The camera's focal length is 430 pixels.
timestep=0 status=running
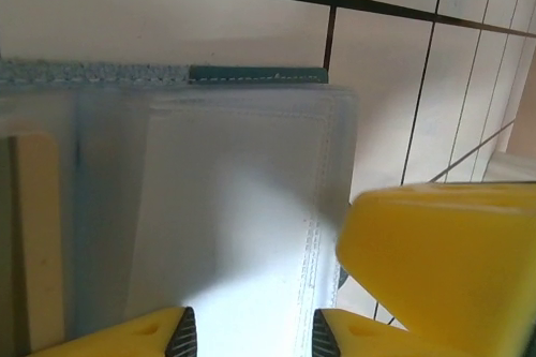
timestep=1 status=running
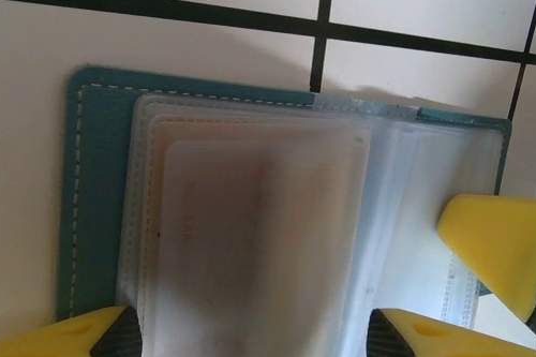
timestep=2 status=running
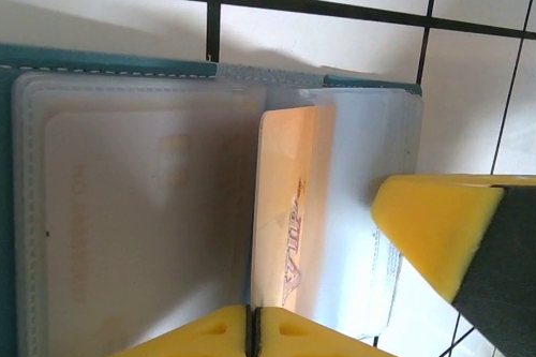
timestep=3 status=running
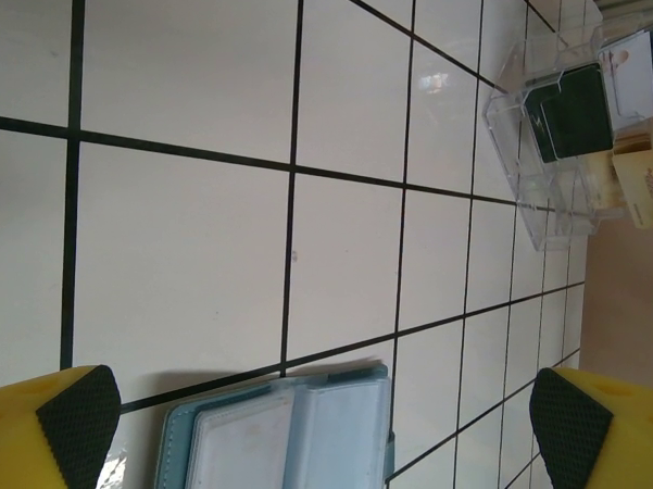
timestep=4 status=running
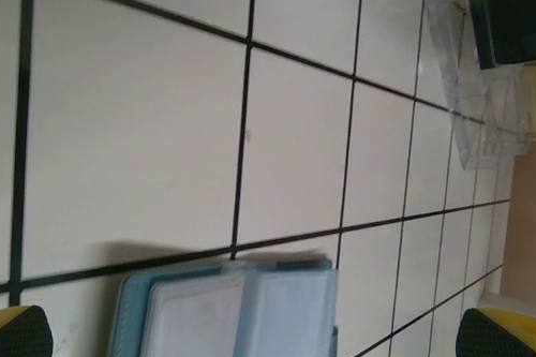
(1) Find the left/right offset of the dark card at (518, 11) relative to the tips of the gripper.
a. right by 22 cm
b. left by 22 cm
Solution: a
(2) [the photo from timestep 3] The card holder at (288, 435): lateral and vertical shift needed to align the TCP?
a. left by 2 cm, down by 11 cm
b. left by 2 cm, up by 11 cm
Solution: a
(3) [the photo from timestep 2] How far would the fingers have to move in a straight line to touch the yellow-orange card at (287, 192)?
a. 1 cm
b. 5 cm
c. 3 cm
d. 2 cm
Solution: c
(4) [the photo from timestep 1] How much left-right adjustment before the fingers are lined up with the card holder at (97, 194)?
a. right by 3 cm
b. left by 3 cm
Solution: b
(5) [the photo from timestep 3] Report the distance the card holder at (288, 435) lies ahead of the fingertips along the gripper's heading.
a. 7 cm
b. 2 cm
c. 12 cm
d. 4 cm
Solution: a
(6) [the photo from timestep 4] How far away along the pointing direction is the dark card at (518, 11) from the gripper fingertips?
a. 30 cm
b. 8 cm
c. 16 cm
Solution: a
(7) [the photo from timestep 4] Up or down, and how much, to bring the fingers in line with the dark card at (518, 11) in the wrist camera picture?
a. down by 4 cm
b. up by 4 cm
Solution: b
